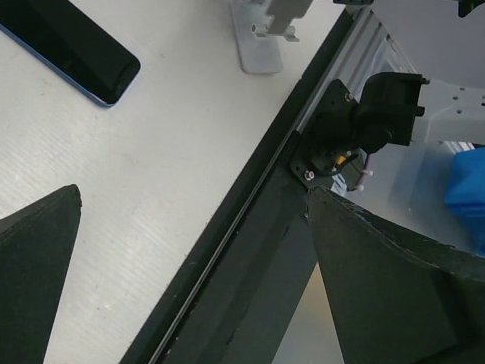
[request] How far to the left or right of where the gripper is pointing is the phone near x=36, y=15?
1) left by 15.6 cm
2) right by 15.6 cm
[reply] 1)
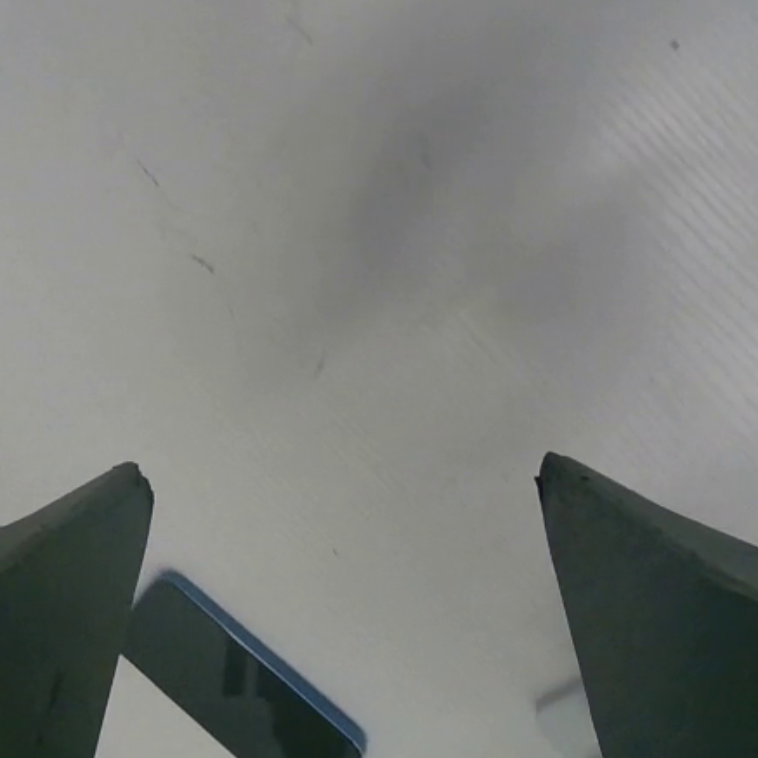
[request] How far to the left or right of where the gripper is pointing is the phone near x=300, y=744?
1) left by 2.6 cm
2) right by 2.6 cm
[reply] 1)
